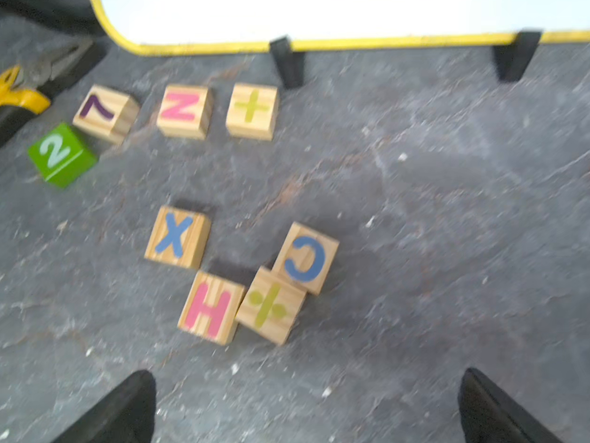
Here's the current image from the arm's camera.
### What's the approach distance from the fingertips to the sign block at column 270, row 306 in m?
0.073m

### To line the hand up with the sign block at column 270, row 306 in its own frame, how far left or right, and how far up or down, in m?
0.022m to the left; 0.033m down

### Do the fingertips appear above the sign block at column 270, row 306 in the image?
no

